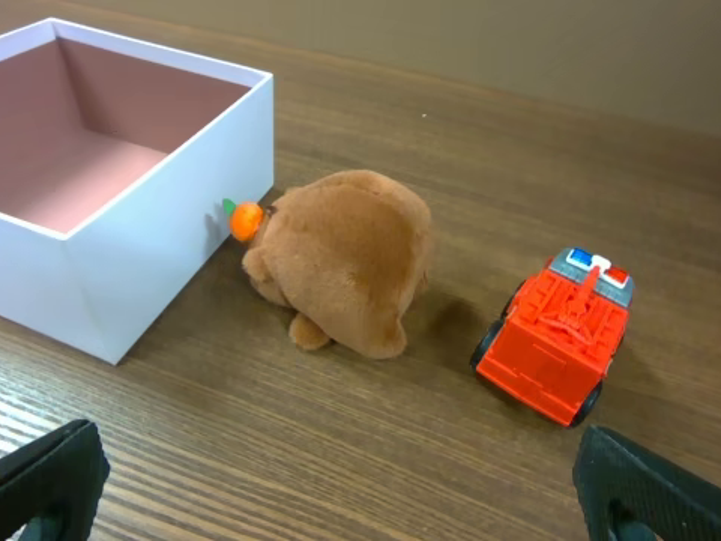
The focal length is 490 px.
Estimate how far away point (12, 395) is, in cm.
24.3
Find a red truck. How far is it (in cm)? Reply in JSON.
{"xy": [555, 334], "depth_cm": 21.7}
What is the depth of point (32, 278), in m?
0.223
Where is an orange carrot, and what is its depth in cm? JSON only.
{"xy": [247, 223], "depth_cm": 28.6}
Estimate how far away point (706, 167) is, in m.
0.474
